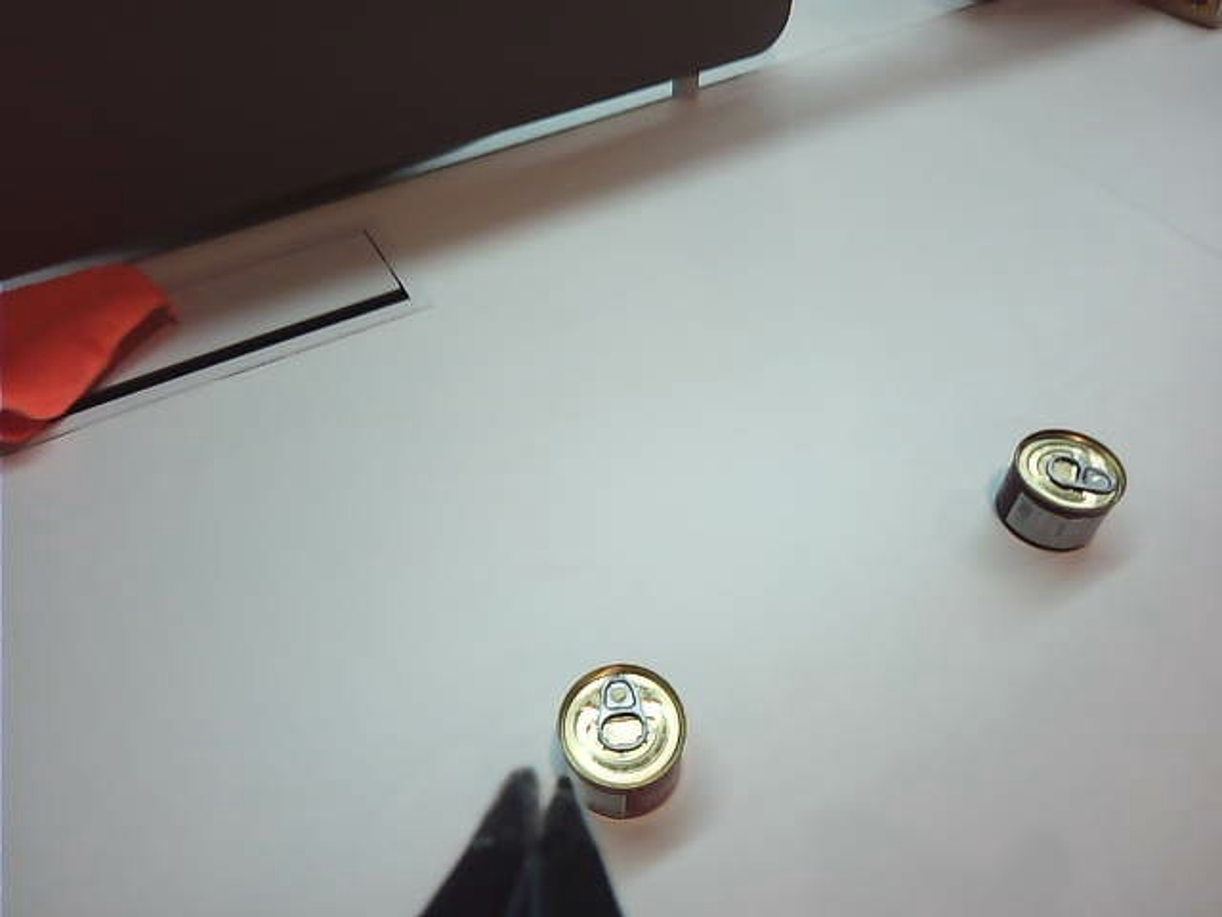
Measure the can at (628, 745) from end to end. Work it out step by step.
True span ≈ 6.2 cm
Opposite edges: (598, 669), (654, 808)
Span in the image = √((654 - 598)² + (808 - 669)²) = 150 px
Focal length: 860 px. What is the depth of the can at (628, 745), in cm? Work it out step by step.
Depth = focal length × true span / span in the image = 860 × 6.2 / 150 = 35.5 cm
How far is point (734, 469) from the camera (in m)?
0.502
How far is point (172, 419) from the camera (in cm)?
53.4
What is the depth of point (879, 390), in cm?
54.2
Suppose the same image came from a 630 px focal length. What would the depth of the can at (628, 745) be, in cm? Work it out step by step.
Depth = focal length × true span / span in the image = 630 × 6.2 / 150 = 26.0 cm
